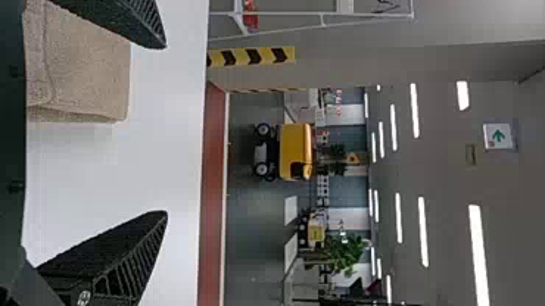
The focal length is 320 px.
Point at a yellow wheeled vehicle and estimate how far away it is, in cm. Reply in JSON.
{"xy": [283, 150], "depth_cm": 417.1}
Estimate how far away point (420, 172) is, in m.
6.154
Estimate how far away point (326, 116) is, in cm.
1099.5
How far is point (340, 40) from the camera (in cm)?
225.5
